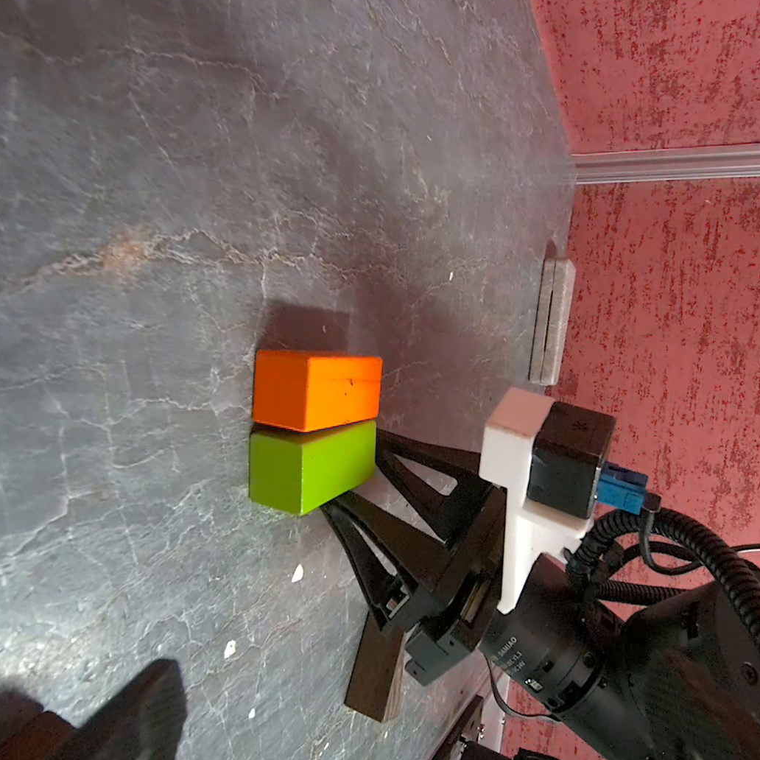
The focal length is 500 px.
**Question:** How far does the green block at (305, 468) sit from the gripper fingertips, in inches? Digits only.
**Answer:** 4.9

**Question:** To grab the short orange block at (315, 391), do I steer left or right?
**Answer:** left

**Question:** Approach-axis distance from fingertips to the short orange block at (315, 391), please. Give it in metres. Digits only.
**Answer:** 0.123

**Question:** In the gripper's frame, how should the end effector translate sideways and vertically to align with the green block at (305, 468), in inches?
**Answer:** left by 1.8, down by 1.2

